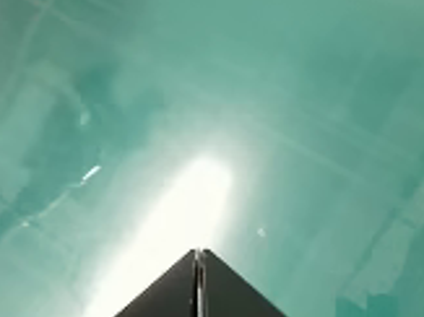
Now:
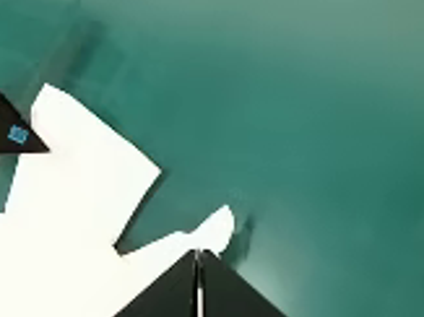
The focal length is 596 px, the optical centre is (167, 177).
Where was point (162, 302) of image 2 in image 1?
on the gripper
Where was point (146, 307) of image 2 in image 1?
on the gripper
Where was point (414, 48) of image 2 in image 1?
out of view
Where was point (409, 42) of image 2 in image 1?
out of view
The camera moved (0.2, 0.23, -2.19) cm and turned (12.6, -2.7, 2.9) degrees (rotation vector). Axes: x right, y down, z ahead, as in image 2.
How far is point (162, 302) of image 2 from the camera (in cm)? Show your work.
In image 1: it moves with the camera, so can't triangulate
Estimated depth ≈ 12.9 cm
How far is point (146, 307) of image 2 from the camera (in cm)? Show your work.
In image 1: it moves with the camera, so can't triangulate
Estimated depth ≈ 12.6 cm
